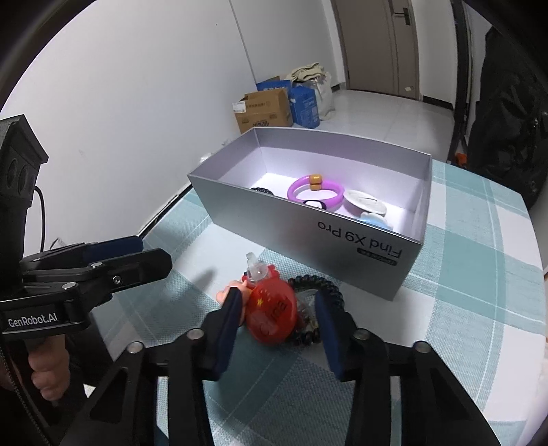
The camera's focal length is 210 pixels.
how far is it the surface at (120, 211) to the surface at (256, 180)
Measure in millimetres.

832 mm

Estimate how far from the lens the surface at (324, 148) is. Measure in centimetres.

18.1 cm

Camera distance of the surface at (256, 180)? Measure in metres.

0.243 m

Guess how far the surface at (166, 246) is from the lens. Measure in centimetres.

20.5 cm

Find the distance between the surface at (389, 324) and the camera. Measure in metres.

0.116 m

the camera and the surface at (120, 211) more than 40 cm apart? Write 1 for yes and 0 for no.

1

